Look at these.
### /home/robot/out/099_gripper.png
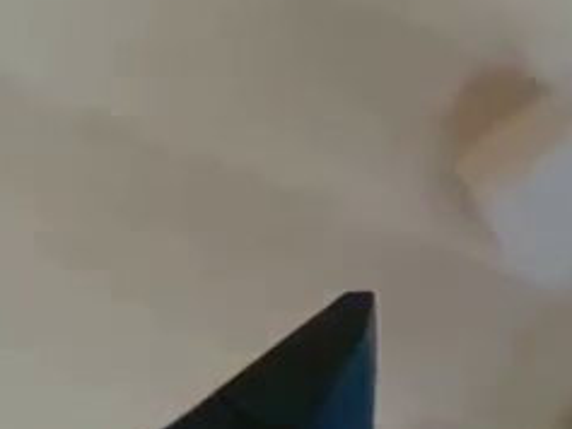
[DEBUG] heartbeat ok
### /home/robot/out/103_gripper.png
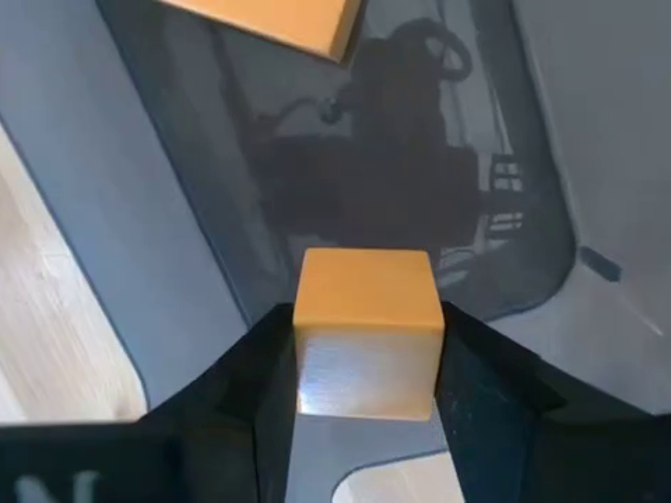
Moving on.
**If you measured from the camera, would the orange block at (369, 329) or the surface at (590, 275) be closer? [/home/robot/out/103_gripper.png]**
The orange block at (369, 329)

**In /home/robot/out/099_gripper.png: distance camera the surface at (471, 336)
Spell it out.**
One hundred ninety-two millimetres

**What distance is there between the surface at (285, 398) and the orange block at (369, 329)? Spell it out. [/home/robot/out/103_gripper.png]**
Twenty-one millimetres

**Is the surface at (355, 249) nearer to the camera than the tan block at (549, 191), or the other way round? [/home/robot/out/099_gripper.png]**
The tan block at (549, 191)

